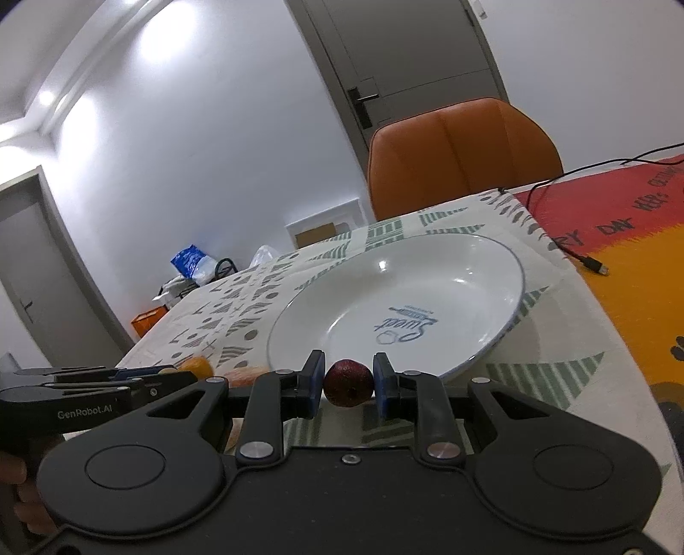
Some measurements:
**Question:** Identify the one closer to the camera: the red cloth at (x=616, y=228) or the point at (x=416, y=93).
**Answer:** red cloth at (x=616, y=228)

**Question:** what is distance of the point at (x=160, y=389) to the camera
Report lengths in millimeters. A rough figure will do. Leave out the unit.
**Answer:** 160

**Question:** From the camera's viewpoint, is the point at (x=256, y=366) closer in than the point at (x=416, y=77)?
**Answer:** yep

